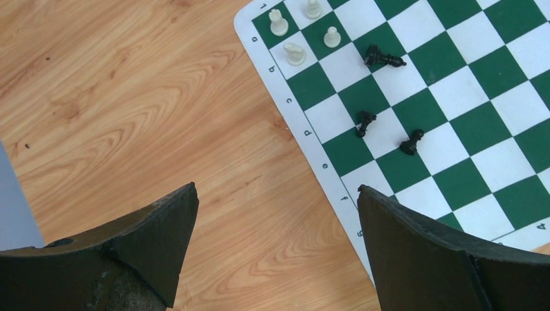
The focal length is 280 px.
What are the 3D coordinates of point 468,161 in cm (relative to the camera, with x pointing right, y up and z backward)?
(16.9, -0.3, -24.9)

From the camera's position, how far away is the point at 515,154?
0.24 metres

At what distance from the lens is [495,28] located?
0.25 meters

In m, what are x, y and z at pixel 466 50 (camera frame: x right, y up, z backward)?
(0.168, 0.097, -0.251)

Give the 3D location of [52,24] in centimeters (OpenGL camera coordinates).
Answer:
(-27.4, 16.2, -33.5)

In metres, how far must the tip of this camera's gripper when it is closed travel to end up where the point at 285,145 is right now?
0.14

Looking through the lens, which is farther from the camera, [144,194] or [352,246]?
[144,194]

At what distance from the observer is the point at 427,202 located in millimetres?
255

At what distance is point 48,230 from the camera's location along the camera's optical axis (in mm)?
333

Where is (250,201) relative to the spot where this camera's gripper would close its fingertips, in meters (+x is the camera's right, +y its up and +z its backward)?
(-0.029, -0.027, -0.137)

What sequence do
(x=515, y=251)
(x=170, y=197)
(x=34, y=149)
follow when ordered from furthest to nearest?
1. (x=34, y=149)
2. (x=170, y=197)
3. (x=515, y=251)

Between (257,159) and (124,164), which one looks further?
(124,164)

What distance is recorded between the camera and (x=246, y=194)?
28.7cm

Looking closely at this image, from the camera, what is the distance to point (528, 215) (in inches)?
9.44

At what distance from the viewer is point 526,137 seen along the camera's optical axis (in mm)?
241

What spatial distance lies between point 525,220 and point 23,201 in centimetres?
55.0

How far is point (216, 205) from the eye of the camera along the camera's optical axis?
0.963 ft

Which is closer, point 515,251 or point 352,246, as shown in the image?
point 515,251

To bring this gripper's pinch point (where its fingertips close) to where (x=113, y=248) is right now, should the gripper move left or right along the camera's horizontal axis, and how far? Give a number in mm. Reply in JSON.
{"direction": "left", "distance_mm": 42}

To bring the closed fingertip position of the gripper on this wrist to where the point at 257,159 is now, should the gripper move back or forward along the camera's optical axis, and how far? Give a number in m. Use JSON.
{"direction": "forward", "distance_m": 0.136}

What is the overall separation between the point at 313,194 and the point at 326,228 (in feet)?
0.12

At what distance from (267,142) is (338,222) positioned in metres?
0.10

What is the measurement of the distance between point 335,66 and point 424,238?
0.22m

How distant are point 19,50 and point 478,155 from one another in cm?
52.5

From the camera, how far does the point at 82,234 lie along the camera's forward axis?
83 millimetres

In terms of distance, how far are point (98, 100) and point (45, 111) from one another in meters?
0.08

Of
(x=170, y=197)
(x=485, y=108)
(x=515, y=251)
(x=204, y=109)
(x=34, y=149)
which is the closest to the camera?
(x=515, y=251)
